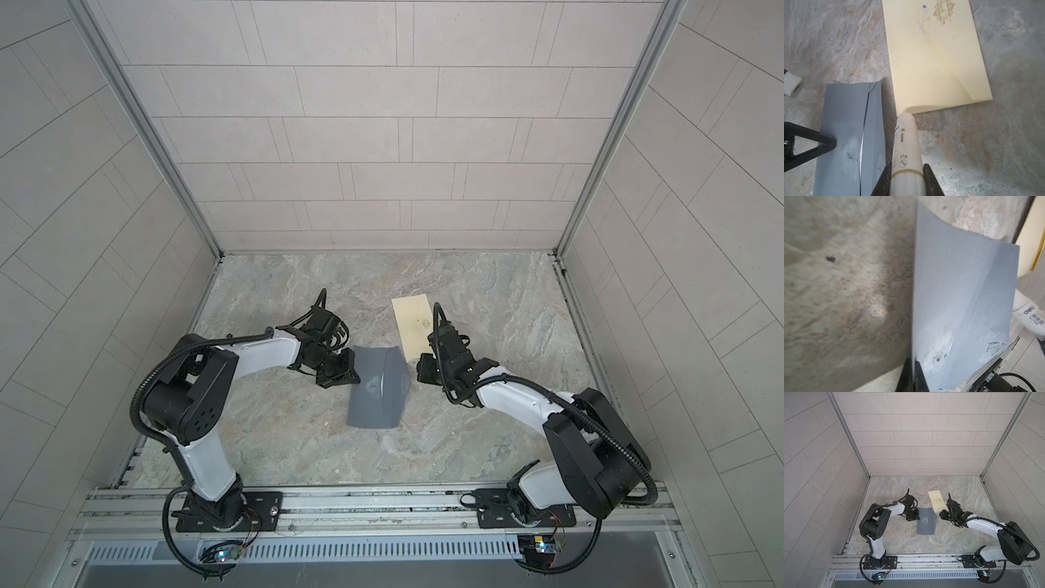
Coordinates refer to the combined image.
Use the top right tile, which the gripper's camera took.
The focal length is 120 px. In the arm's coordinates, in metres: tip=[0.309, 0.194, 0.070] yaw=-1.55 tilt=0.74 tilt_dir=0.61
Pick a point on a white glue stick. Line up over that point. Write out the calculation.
White glue stick: pixel (906, 136)
Spot straight below the gripper: (924, 154)
Offset right in the image ≈ -0.002 m
Offset up in the image ≈ 0.024 m
Image right, in the arm's axes = (cos(yaw), sin(yaw)) = (cos(-1.55), sin(-1.55)) = (0.021, -1.000)
Image up, in the arm's axes = (-sin(yaw), cos(yaw)) = (1.000, 0.021)
Move = offset right * image right + offset up * image up = -0.002 * (0.021, -1.000) + 0.024 * (1.000, 0.021) = (0.024, 0.003) m
New position = tip + move = (0.309, 0.194) + (0.024, 0.003) = (0.333, 0.197) m
Length of the move = sqrt(0.024^2 + 0.003^2) = 0.024 m
Lined up before moving (within 0.02 m)? 0.024 >= 0.02, so no
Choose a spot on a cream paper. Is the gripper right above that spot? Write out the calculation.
Cream paper: pixel (934, 56)
Spot straight below the gripper: (924, 154)
Offset right in the image ≈ 0.019 m
Offset up in the image ≈ 0.112 m
Image right, in the arm's axes = (cos(yaw), sin(yaw)) = (cos(-1.55), sin(-1.55)) = (0.021, -1.000)
Image up, in the arm's axes = (-sin(yaw), cos(yaw)) = (1.000, 0.021)
Move = offset right * image right + offset up * image up = 0.019 * (0.021, -1.000) + 0.112 * (1.000, 0.021) = (0.112, -0.017) m
New position = tip + move = (0.309, 0.194) + (0.112, -0.017) = (0.421, 0.177) m
Length of the move = sqrt(0.112^2 + (-0.017)^2) = 0.113 m
Lined up (within 0.02 m)? 0.113 >= 0.02, so no
